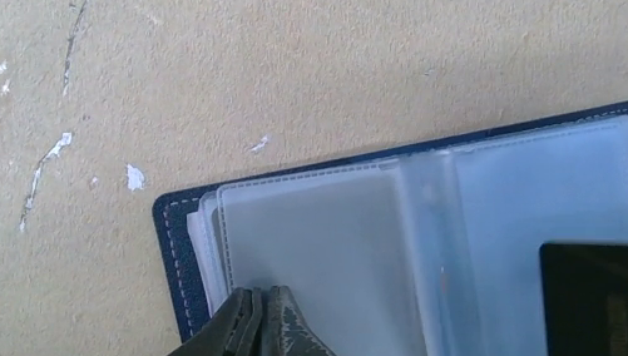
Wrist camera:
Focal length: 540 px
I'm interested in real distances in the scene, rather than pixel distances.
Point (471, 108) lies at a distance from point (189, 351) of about 116 mm.
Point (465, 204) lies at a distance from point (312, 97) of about 54 mm.
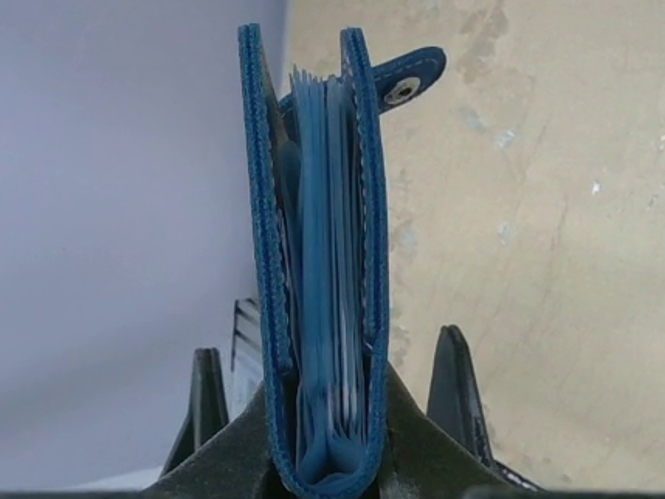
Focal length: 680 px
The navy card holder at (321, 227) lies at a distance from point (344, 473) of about 34 mm.
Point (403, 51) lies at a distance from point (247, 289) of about 393 mm.
